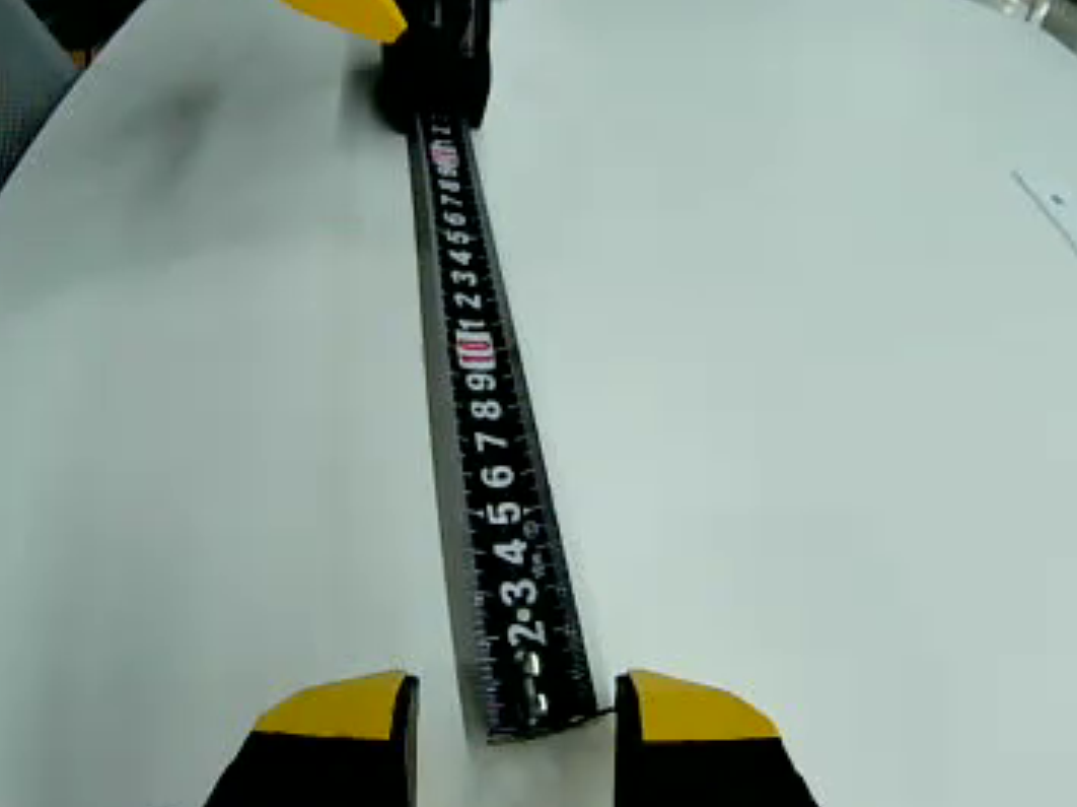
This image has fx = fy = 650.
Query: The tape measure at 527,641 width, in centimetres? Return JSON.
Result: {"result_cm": 2.5}
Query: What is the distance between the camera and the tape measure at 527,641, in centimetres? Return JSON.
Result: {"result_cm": 12.9}
